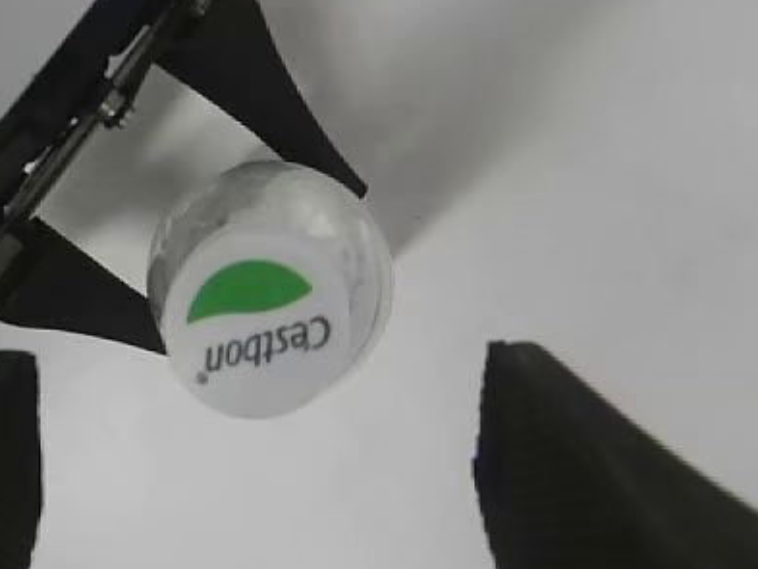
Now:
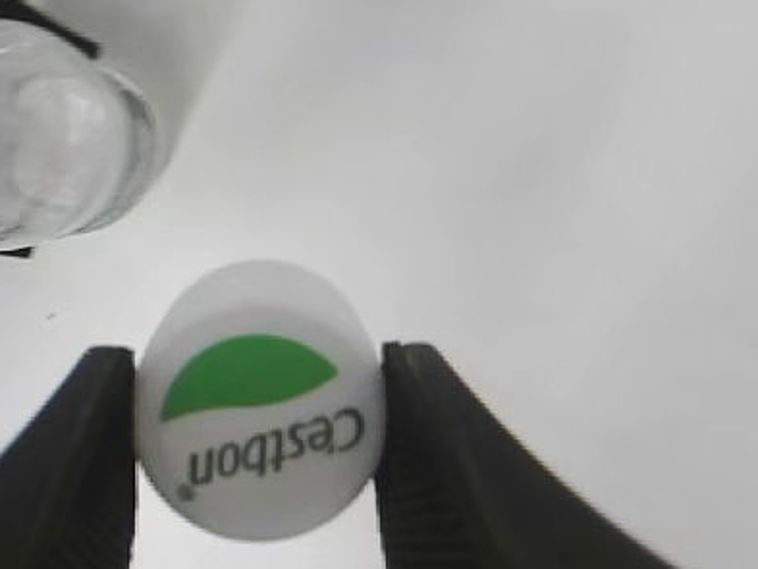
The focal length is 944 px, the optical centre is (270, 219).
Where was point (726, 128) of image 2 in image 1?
out of view
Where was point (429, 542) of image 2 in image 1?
on the gripper
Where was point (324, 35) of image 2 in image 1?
[533, 193]
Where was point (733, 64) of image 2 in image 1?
out of view
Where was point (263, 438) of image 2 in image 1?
moved
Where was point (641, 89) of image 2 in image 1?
out of view
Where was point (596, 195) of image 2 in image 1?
out of view
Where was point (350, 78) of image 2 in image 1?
[546, 243]
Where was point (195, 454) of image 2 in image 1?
moved
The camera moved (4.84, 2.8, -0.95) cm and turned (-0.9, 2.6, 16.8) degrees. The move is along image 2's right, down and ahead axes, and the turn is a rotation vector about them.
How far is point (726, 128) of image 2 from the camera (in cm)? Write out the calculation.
In image 1: out of view, so can't triangulate
Depth by eye ≈ 33.8 cm
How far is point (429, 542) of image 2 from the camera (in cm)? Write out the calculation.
In image 1: it moves with the camera, so can't triangulate
Depth by eye ≈ 9.5 cm
